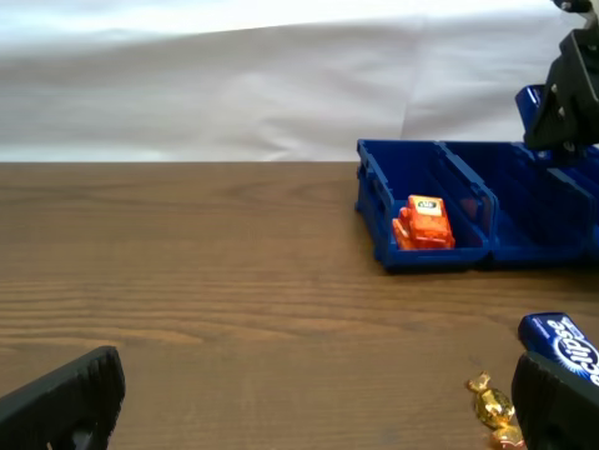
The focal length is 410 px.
Q1. fingertips to the candy at 549,333 under 40 cm? Yes or no?
A1. Yes.

